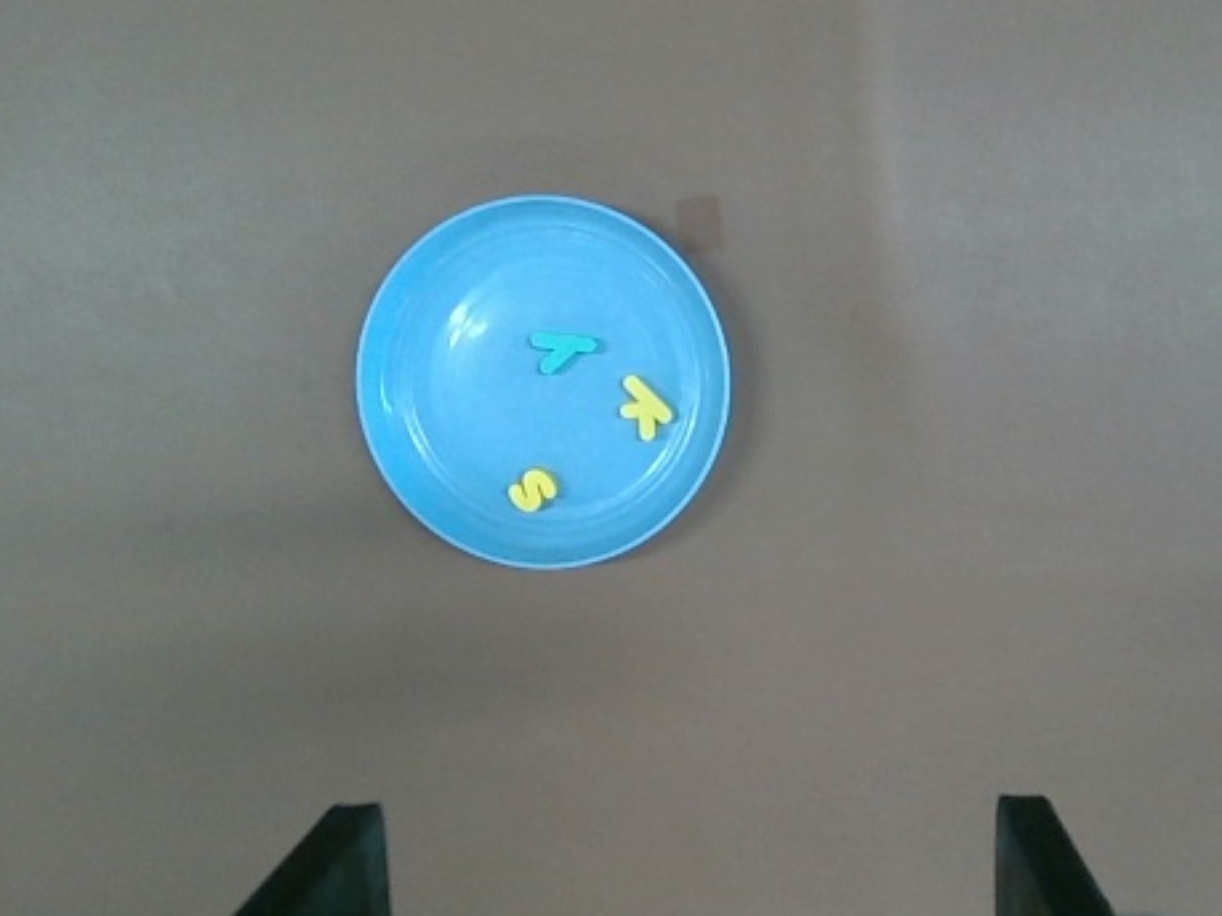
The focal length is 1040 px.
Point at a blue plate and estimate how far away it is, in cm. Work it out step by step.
Location: (544, 358)
Endpoints: (358, 383), (728, 383)
Size in the image = 728 - 358 = 370 px
Physical size ≈ 19.6 cm
Distance = focal length × physical size / size in the image = 1040 × 19.6 / 370 = 55.1 cm
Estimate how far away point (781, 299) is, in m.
0.57
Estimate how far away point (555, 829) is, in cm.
59.6
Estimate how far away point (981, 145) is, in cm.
56.2
